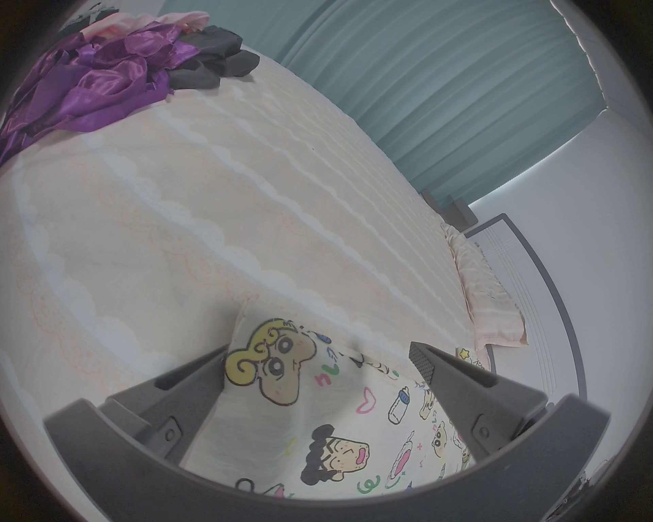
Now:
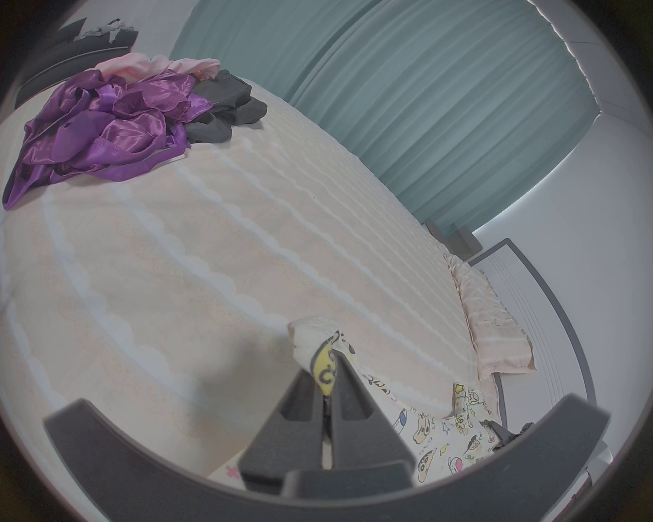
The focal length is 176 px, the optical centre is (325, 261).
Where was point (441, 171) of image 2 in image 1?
[440, 140]
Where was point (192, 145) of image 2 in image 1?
[175, 91]
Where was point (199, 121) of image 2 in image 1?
[184, 67]
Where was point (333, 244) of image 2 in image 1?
[336, 198]
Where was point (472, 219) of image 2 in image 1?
[469, 192]
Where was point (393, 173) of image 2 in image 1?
[391, 139]
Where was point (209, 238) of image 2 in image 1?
[192, 181]
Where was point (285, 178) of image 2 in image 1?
[281, 127]
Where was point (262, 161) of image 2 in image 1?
[254, 109]
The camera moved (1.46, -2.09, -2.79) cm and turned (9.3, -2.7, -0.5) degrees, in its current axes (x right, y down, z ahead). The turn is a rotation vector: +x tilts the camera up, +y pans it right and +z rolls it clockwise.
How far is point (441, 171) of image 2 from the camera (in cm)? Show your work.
Match in image 1: (440, 140)
Lens distortion: too large to triangulate
Depth ≈ 105.4 cm
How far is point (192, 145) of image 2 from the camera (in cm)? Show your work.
Match in image 1: (175, 91)
Lens distortion: too large to triangulate
Depth ≈ 18.5 cm
